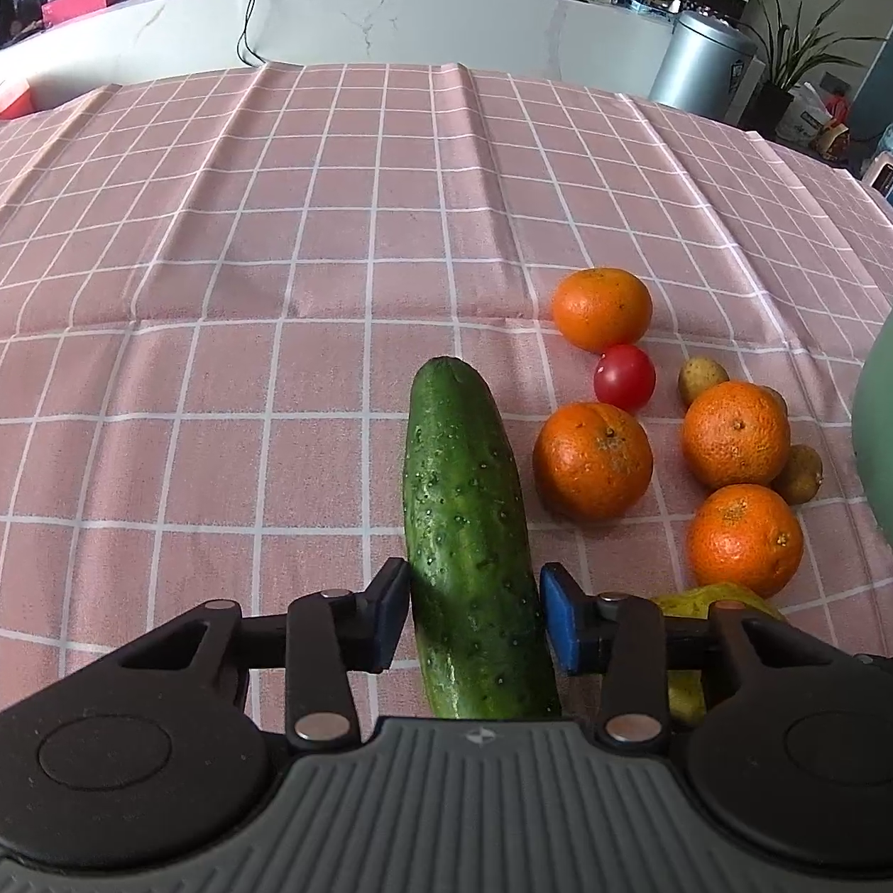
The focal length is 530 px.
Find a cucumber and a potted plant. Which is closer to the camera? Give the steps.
Cucumber: at (478, 622), depth ≈ 12.8 cm
Potted plant: at (790, 51), depth ≈ 126.8 cm
Depths: 12.8 < 126.8
Closer: cucumber
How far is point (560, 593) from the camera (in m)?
0.118
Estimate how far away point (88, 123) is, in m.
0.297
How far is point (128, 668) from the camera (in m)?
0.067
